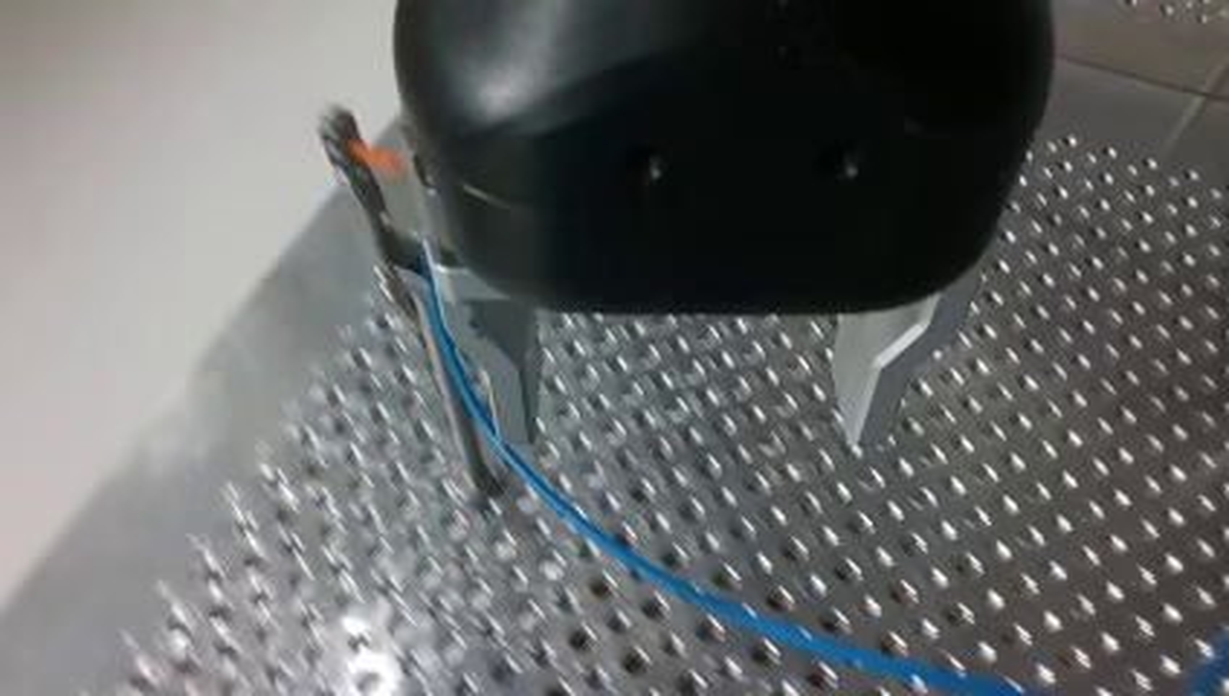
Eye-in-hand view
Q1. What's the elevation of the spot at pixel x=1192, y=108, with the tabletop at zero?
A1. 0mm.

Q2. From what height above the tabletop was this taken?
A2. 305mm.

